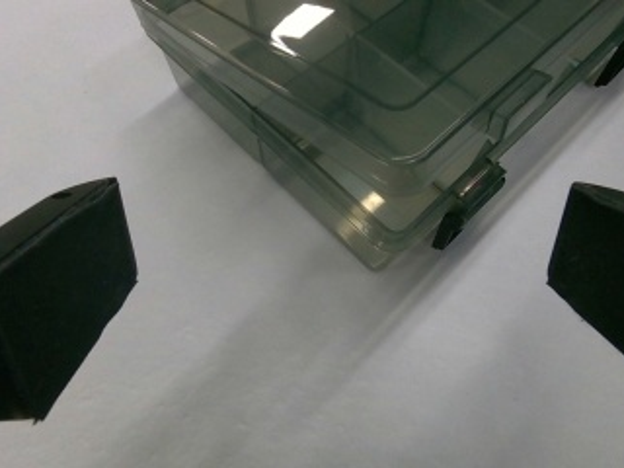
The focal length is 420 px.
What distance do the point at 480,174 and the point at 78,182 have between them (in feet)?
0.513

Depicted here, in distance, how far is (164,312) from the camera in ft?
0.506

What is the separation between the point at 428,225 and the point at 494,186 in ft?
0.096

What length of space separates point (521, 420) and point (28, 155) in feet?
0.714

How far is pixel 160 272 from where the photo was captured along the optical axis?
16.1cm

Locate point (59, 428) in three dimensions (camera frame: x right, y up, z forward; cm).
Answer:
(-8.3, -6.4, 13.9)

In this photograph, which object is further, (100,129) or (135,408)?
(100,129)

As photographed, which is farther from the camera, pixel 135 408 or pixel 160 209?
pixel 160 209

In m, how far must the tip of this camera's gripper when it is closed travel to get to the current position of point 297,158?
0.035

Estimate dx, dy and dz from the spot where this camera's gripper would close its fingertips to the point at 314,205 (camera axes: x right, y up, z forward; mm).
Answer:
(-5, 6, 58)

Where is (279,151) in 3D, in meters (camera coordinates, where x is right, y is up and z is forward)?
(-0.011, 0.027, 0.140)

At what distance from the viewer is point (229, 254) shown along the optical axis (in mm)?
164

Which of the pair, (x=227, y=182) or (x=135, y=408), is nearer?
(x=135, y=408)

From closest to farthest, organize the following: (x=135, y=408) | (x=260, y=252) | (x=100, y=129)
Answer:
(x=135, y=408)
(x=260, y=252)
(x=100, y=129)

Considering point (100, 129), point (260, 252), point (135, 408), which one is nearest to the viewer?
point (135, 408)

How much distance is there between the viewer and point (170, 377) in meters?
0.145

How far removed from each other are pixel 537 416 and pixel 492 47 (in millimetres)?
139

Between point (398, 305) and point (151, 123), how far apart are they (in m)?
0.131

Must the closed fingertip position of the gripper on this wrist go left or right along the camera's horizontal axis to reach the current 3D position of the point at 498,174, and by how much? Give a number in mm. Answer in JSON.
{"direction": "right", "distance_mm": 56}

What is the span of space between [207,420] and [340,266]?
0.070 m

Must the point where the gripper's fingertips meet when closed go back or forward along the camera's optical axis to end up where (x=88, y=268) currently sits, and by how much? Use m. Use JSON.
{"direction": "back", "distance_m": 0.032}

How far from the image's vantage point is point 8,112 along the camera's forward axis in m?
0.190

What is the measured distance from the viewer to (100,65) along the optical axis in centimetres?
20.1

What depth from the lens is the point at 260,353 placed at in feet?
0.488

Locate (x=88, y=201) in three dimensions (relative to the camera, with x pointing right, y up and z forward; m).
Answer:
(-0.040, 0.006, 0.076)

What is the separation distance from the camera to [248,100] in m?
0.140

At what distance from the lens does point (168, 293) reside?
0.157 meters
